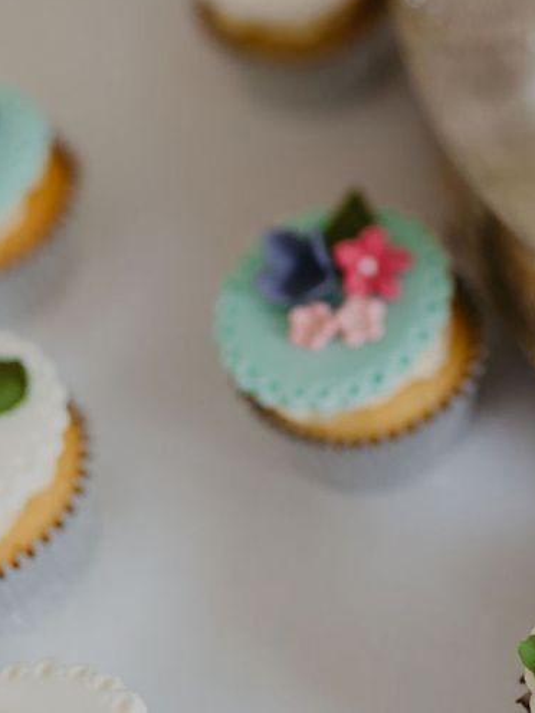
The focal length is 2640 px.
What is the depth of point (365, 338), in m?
0.682
